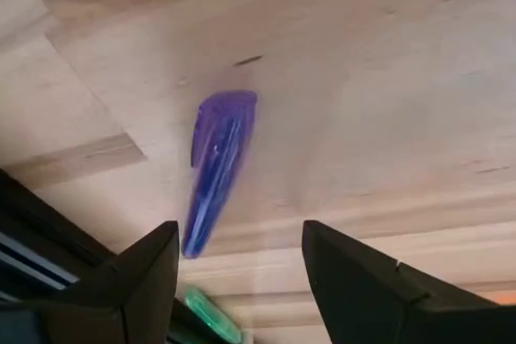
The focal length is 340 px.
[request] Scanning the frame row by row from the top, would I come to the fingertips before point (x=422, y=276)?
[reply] yes
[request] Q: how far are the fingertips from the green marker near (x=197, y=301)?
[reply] 10.1cm
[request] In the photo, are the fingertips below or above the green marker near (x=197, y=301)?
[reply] above
